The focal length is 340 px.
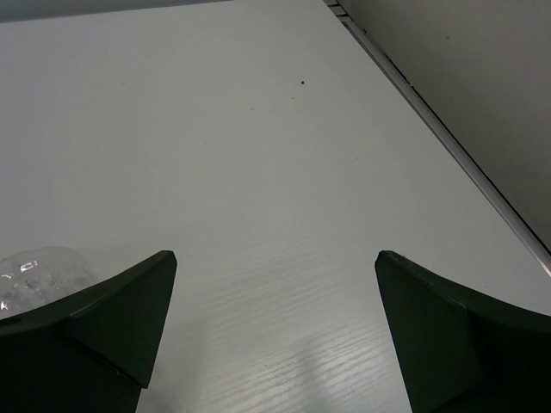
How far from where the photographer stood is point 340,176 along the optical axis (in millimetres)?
309

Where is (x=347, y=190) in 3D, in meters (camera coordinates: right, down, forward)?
(0.058, -0.018, 0.300)

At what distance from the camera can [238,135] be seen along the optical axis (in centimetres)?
32.4

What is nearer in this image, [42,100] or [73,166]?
[73,166]

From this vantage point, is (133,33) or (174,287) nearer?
(174,287)

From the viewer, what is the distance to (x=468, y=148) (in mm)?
399

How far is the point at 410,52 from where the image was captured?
1.487 ft

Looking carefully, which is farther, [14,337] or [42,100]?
[42,100]

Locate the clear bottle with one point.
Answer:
[30, 268]

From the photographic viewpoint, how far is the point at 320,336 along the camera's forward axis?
0.753 ft

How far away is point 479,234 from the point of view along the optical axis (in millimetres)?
288

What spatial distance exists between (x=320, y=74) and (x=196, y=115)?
0.506ft

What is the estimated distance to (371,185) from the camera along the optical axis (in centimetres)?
30.6

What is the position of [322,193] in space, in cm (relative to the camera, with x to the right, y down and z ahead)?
(3.5, -1.5, 29.7)

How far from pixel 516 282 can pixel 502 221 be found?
0.192 feet

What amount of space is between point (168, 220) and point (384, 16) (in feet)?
1.420

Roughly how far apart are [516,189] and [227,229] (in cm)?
30.9

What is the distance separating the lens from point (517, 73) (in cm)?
33.1
